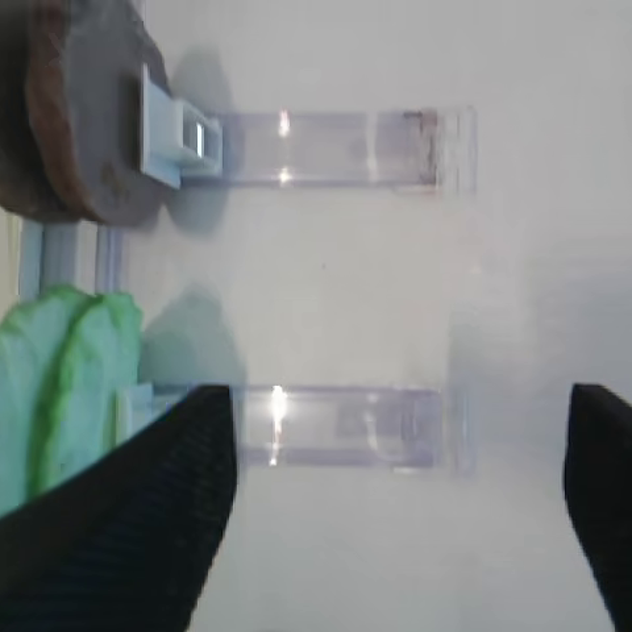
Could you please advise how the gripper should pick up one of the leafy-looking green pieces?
Gently, by its flat sides

How far left/right must the TCP travel to sit in line with the lettuce located at 49,382? No need to be exact. Use a full sentence.
The lateral shift required before the jaws line up with the lettuce located at 49,382 is 0.11 m left.

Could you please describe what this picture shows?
A gripper with two black jaws is above a white surface with two clear plastic strips, next to brown round pieces and green lettuce-like slices on the left.

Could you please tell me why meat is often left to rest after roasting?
Resting lets the juices settle back through the meat, so less is lost when it is cut.

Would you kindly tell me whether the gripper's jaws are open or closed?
The gripper's jaws are open, with a wide gap between them.

Along the approach vector, what's the offset from the TCP to the lettuce located at 49,382? No need to be exact. Use a full sentence.
The approach-axis offset between the TCP and the lettuce located at 49,382 is 0.08 m.

